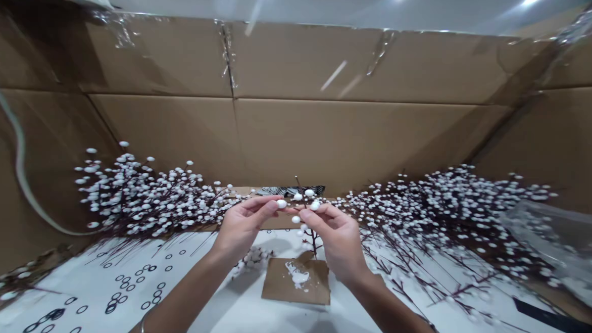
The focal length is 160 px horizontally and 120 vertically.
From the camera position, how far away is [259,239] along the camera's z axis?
410 millimetres

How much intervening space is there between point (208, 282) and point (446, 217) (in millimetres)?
612

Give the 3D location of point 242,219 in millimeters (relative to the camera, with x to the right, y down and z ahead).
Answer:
(-73, 97, 207)

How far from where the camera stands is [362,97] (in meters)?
0.440

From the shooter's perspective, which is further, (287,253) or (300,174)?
(300,174)

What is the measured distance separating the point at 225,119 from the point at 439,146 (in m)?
0.671

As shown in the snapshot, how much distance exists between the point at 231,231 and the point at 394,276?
39.3 centimetres

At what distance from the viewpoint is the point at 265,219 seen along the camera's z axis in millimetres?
212

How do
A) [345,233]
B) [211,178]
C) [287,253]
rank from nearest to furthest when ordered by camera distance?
[345,233]
[287,253]
[211,178]

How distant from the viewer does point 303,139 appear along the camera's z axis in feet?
1.623

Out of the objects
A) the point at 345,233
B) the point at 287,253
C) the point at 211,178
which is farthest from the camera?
the point at 211,178

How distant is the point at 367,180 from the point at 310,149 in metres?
0.275

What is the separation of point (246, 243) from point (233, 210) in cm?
6.2

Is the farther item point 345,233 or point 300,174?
point 300,174

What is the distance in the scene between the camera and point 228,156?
49.6cm

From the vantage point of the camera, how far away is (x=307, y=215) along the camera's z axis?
0.199m

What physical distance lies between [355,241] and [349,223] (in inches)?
1.02

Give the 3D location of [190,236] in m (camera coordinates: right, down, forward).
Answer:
(-0.299, 0.262, 0.412)

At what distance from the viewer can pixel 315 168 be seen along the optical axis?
557mm

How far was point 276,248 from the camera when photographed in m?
0.391

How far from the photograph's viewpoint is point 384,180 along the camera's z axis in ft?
2.052

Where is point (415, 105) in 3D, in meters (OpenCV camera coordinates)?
(0.319, -0.215, 0.466)

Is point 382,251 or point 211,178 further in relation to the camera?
point 211,178
